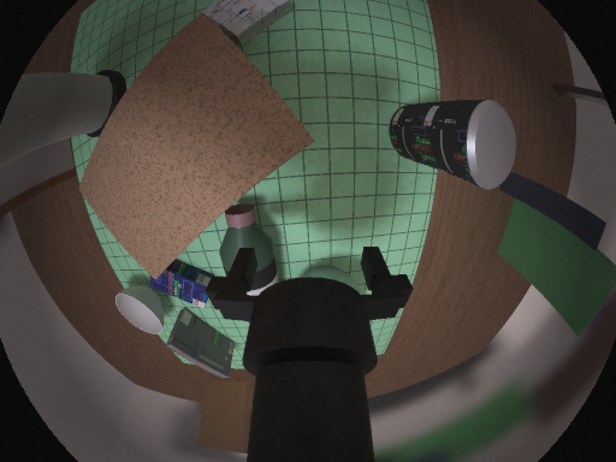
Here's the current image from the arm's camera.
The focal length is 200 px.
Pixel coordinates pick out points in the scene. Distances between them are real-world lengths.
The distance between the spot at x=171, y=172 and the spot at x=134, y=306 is 0.297 metres.
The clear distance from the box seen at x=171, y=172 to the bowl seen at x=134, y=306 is 0.083 metres.
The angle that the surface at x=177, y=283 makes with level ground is 1 degree.
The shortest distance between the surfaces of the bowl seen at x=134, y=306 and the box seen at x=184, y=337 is 0.016 metres.
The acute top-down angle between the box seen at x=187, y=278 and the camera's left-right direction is 27 degrees.
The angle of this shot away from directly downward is 28 degrees.
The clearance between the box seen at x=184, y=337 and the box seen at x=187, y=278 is 0.053 metres.
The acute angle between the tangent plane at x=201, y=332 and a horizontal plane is 90 degrees.
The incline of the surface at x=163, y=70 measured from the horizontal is 0 degrees.
